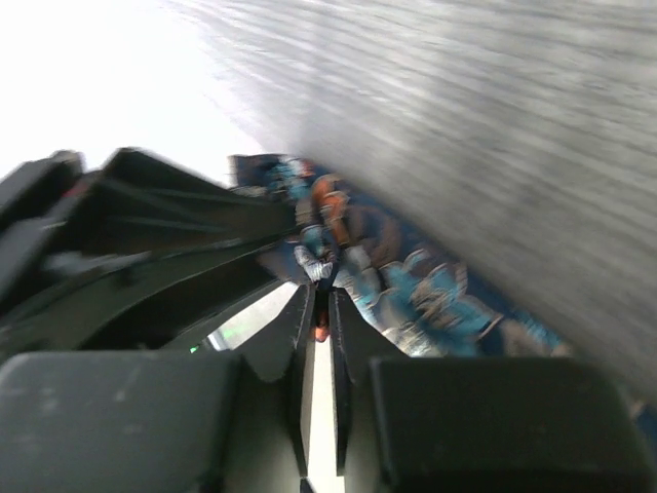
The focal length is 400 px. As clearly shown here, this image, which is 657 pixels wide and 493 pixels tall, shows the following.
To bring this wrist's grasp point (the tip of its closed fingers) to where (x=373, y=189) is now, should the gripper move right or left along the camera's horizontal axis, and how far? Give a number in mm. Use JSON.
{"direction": "right", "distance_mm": 19}

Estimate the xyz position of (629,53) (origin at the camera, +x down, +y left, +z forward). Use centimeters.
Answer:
(-3.7, -5.7, 7.6)

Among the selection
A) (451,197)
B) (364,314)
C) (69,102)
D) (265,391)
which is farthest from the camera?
(69,102)

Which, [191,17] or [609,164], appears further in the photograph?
[191,17]

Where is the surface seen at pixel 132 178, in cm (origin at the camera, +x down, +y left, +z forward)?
(-2.7, 7.9, 16.1)

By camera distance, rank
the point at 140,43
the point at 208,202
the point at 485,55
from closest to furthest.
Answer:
the point at 485,55 < the point at 208,202 < the point at 140,43

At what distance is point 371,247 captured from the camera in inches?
5.60

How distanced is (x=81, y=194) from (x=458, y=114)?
120 millimetres

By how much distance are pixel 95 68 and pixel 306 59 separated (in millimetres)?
462

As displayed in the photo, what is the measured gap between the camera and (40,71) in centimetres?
46.9

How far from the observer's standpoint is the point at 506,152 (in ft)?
0.33

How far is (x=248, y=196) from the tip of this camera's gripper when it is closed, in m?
0.05

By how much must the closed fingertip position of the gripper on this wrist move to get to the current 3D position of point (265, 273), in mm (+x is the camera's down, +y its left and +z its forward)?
(-6, 26, 30)

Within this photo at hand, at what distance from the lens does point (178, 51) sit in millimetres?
287

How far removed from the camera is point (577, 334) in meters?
0.10

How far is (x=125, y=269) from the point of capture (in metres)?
0.12

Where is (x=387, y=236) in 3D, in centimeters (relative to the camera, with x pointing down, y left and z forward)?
(-0.3, -2.0, 13.7)

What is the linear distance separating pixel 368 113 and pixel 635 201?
0.282 feet

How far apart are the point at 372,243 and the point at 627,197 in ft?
0.25

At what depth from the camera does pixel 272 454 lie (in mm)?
62

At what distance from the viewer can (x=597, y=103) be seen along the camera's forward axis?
0.270 ft

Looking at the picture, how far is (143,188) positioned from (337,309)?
0.10 meters

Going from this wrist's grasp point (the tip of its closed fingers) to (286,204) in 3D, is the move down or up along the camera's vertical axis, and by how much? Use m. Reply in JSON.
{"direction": "up", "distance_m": 0.035}

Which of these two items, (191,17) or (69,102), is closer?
(191,17)

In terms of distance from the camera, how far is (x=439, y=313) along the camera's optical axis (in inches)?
4.68

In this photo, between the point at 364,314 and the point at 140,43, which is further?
the point at 140,43
